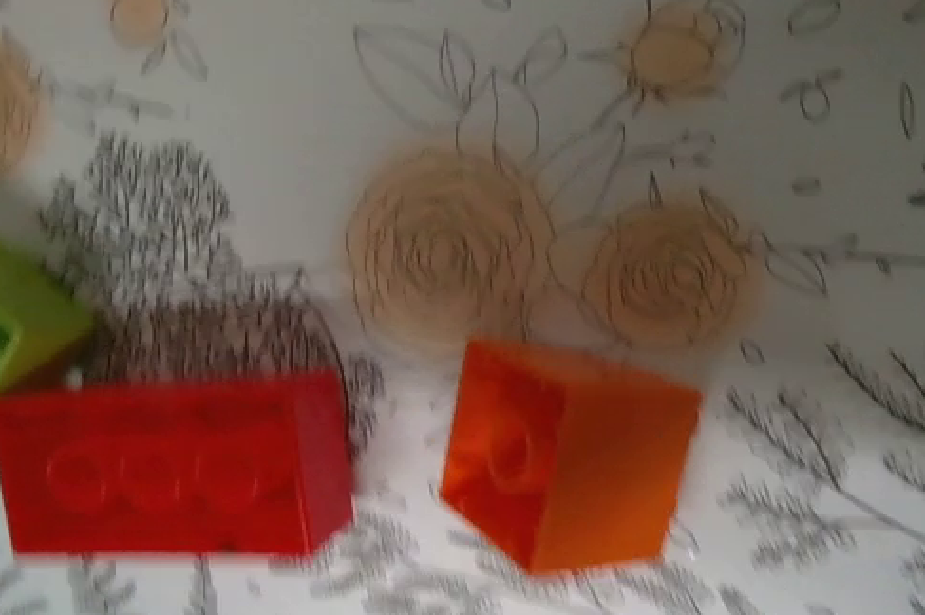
Q: To get to the orange lego at (568, 454), must the red lego at (169, 464) move right or left in the picture?
A: right
Q: Does the red lego at (169, 464) measure less than 3 in in width? Reply YES or NO.
A: YES
